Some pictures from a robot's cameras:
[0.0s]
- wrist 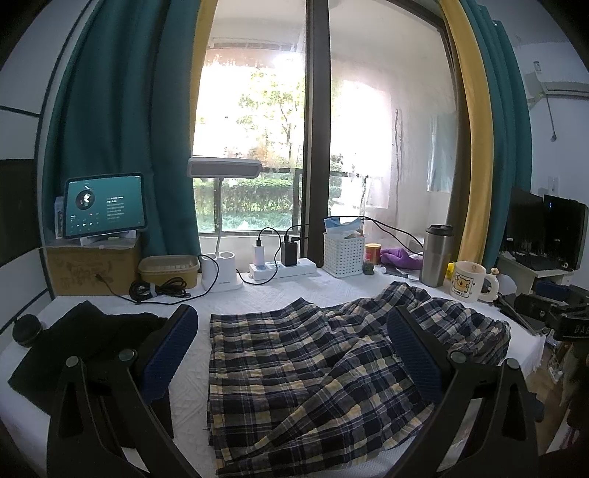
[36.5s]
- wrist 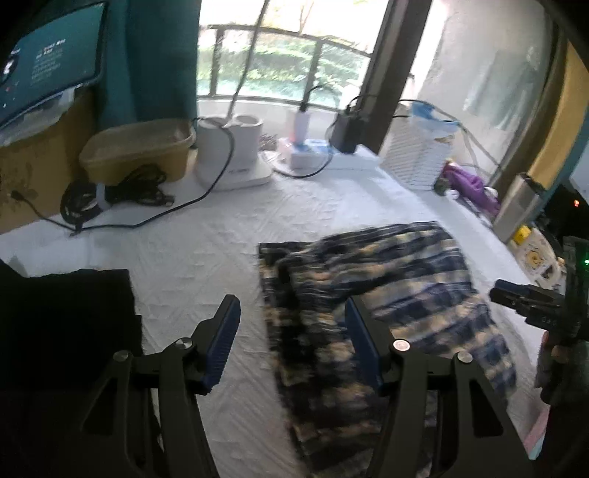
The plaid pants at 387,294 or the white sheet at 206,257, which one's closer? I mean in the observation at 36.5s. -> plaid pants
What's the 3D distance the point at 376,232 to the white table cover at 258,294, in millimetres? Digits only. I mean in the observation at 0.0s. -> 518
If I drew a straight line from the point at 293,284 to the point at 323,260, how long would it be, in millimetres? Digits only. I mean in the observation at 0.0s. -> 151
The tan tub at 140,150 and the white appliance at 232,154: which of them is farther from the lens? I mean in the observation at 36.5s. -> white appliance
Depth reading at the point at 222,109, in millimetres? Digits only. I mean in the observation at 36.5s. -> 1417
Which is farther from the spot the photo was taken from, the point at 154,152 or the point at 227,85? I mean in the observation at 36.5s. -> point at 227,85
